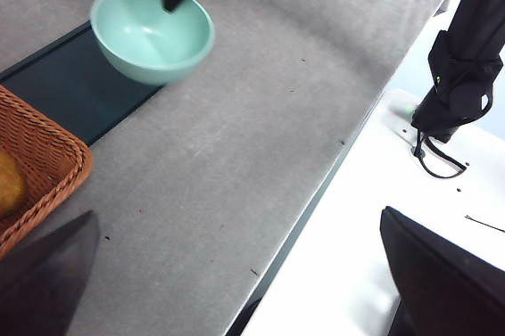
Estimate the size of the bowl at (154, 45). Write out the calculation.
Physical size ≈ 14.5 cm
Edge pixels: (91, 11), (205, 55)
Apparent size = √((205 - 91)² + (55 - 11)²) = 122 px
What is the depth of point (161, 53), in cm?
55.4
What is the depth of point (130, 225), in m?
0.44
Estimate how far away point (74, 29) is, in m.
0.60
